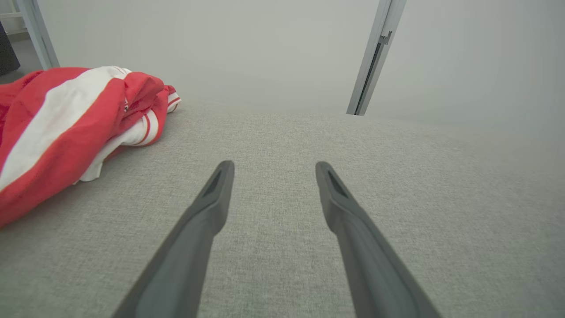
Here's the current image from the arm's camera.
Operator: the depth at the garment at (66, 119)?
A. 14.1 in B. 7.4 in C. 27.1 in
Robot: B
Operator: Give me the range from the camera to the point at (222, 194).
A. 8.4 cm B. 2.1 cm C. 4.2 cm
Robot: A
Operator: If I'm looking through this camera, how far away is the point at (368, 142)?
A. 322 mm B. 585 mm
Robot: A
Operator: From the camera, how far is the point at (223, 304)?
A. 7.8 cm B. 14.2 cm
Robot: B
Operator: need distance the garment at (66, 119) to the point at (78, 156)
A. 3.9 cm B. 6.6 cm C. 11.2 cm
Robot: A
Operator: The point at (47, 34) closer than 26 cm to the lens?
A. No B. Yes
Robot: A
